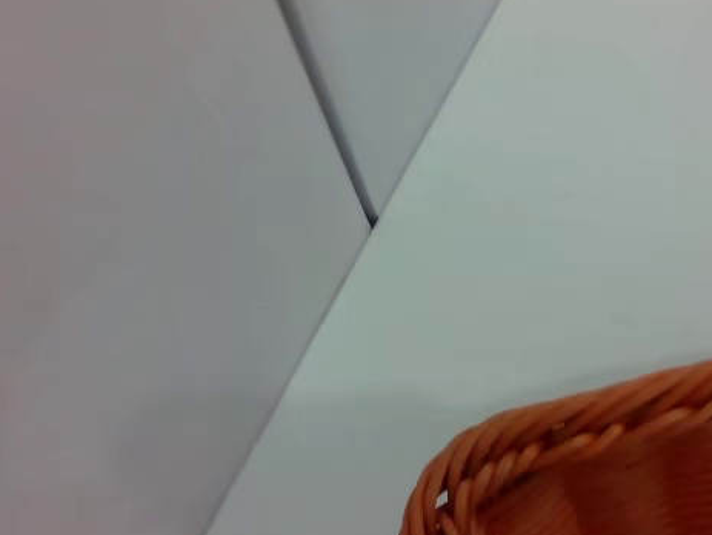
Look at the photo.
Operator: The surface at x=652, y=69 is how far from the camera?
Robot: It's about 399 millimeters away.
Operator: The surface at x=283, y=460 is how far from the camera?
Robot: It's about 352 millimeters away.
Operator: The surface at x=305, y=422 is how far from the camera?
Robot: It's about 357 millimeters away.
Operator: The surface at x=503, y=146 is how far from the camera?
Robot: It's about 394 millimeters away.
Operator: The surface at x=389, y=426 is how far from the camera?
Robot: It's about 347 millimeters away.
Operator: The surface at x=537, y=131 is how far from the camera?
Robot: It's about 395 millimeters away.
